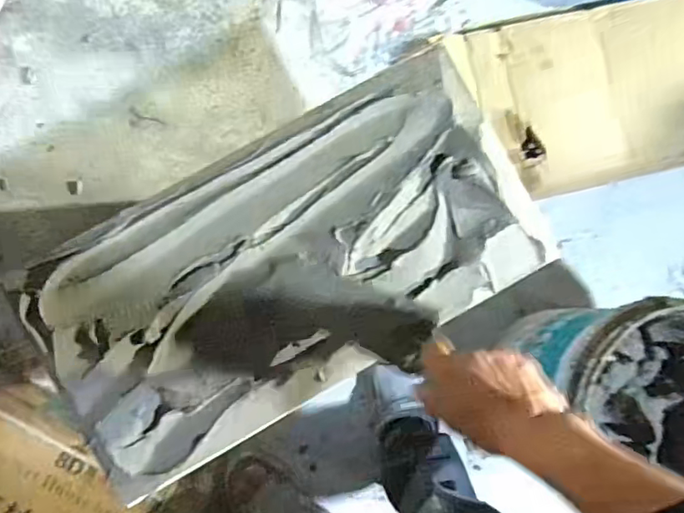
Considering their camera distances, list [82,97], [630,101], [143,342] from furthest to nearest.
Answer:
[630,101] → [82,97] → [143,342]

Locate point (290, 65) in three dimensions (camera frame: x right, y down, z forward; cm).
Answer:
(-10.4, -36.3, 106.4)

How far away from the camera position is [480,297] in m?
0.704

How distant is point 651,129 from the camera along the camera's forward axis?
117.6cm

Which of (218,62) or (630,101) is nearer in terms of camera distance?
(218,62)

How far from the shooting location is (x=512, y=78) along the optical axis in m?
1.102

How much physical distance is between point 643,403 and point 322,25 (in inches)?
35.08

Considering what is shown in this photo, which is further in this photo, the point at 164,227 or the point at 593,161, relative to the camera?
the point at 593,161

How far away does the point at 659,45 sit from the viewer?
1.145 metres

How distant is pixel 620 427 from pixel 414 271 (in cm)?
61.7

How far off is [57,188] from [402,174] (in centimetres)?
69.4

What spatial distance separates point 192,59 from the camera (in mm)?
1031

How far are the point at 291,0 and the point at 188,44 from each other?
213 mm

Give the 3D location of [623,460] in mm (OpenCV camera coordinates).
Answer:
(191, 141, 405)

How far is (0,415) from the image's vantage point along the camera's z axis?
2.899 feet

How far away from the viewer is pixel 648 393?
1020 mm

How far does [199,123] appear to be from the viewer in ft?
3.347

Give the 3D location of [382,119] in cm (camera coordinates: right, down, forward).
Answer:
(4.5, -16.3, 68.2)

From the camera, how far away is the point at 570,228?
1.181m

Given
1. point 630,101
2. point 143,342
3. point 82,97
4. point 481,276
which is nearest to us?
point 143,342

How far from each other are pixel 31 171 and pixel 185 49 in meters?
0.373

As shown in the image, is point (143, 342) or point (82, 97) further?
point (82, 97)

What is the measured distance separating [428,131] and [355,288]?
209mm
